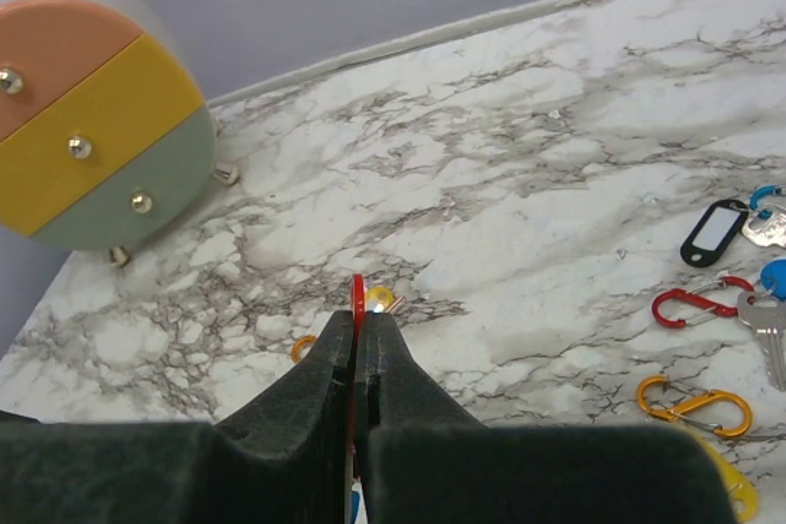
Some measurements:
(1) What are the camera-frame x, y, z coordinates of the black tag, in cm? The axes are x right, y down, z forward.
Solution: (19.6, -2.1, 32.9)
